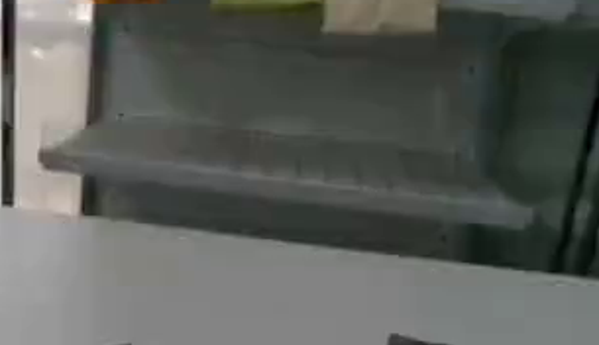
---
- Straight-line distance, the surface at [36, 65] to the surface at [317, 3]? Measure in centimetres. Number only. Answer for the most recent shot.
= 89.7
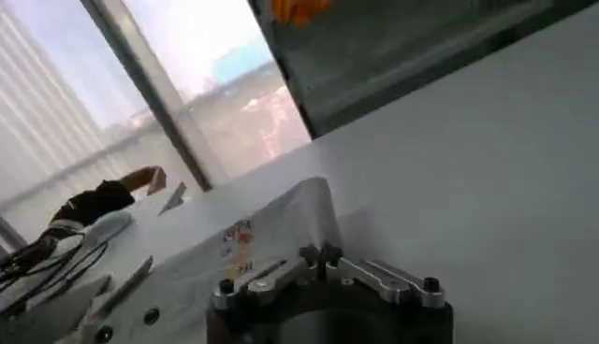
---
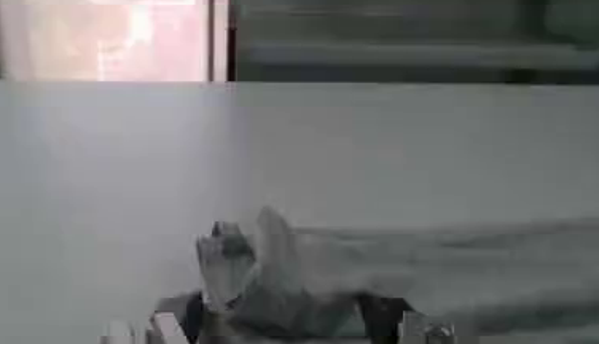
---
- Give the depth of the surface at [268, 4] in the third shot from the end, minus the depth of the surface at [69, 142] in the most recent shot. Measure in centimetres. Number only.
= 70.0
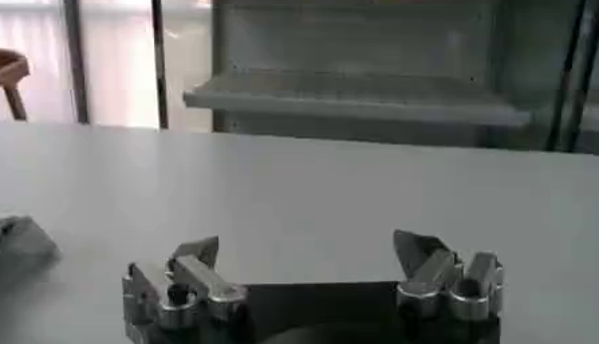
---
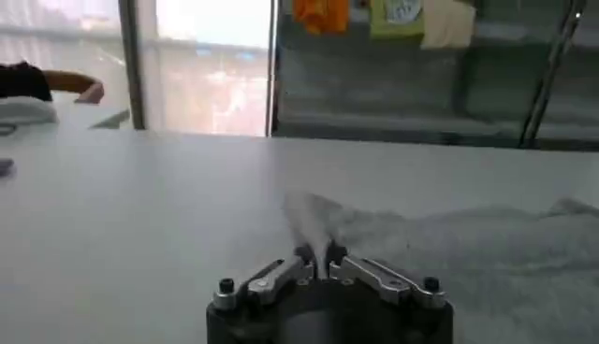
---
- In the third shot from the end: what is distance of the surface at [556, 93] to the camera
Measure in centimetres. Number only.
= 68.0
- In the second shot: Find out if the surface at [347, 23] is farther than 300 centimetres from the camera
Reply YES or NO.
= NO.
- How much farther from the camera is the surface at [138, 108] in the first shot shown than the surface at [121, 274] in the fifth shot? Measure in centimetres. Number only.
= 131.9
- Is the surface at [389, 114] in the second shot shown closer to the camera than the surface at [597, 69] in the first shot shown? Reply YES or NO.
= YES.
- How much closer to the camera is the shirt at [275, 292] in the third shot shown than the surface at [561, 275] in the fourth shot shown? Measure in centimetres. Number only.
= 12.0
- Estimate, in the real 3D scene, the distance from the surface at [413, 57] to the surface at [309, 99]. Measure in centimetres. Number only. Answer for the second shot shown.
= 42.4
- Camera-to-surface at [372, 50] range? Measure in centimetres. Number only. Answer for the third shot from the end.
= 119.5
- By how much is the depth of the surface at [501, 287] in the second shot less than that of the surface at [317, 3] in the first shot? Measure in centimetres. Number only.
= 93.3
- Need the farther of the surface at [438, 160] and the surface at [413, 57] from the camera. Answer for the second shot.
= surface at [413, 57]
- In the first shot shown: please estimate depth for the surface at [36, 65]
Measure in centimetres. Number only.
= 165.7
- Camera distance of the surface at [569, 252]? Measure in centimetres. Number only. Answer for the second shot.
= 17.4
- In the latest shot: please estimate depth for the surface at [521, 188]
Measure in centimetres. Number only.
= 45.8
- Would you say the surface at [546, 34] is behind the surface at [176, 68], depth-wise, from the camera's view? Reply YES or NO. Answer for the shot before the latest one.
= NO.
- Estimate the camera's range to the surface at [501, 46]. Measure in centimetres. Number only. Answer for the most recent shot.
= 129.0
